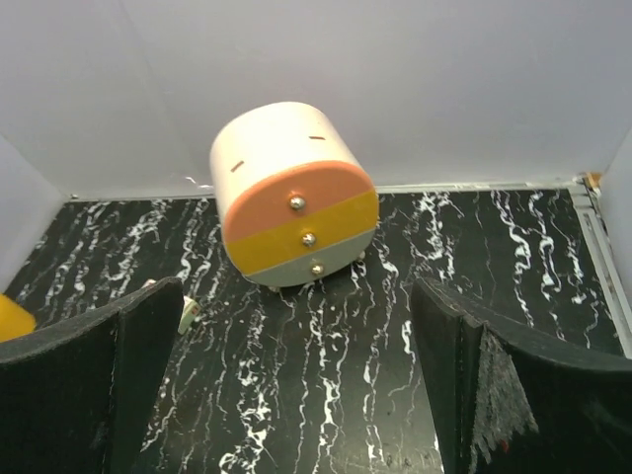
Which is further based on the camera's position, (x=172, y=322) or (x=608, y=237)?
(x=608, y=237)

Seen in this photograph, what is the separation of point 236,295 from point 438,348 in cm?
59.9

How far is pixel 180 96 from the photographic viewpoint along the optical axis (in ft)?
2.298

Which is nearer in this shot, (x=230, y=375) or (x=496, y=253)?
(x=230, y=375)

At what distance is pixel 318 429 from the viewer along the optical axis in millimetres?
530

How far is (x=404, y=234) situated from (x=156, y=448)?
51.9 cm

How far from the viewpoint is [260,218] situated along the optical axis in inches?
20.26

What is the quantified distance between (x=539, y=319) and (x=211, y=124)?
651 mm

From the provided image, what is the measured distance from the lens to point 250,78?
25.85 inches

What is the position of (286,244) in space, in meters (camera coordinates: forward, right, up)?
(0.565, -0.043, -0.005)

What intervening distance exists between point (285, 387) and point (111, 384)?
51.3 cm

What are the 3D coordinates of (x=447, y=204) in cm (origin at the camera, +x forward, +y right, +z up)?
(72.6, 24.5, 6.7)

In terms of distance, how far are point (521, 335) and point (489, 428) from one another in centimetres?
2.2

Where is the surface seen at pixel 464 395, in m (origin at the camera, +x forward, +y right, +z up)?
(0.100, 0.038, -0.040)

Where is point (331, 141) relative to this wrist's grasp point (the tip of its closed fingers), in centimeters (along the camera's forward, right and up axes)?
(38.5, 2.8, 15.3)

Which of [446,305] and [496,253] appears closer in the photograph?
[446,305]

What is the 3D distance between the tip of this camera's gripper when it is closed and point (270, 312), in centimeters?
52.0

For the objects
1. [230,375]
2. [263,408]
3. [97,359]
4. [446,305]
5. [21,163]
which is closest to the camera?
[97,359]

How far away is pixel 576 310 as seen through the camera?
56.4 centimetres

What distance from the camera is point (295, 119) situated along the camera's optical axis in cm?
55.7

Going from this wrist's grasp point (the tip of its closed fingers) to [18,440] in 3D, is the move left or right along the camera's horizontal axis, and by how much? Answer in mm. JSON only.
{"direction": "left", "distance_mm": 42}

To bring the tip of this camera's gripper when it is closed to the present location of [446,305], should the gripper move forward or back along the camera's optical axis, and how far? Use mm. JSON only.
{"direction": "back", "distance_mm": 37}

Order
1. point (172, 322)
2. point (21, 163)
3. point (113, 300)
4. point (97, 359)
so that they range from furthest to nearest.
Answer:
point (21, 163)
point (113, 300)
point (172, 322)
point (97, 359)

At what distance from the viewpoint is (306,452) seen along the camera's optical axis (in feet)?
1.688

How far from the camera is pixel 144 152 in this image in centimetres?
81.8

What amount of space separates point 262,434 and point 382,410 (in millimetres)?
171

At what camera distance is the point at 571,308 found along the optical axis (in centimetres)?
56.6
